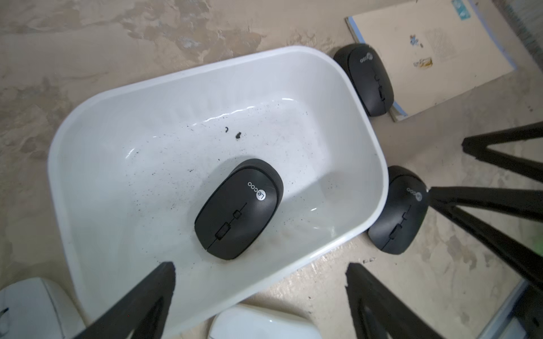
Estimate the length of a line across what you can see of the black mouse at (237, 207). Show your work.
Physical size ≈ 5.6 cm
Edges: (216, 189), (263, 229)
Apparent size = √((263 − 216)² + (229 − 189)²) = 62 px
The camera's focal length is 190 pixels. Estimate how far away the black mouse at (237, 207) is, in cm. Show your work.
Distance = focal length × physical size / apparent size = 190 × 5.6 / 62 = 17.2 cm
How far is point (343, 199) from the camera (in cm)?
22.3
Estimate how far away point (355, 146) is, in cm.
20.2
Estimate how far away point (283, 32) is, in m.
0.25
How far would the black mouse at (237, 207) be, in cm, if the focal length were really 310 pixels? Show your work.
Distance = focal length × physical size / apparent size = 310 × 5.6 / 62 = 28.0 cm
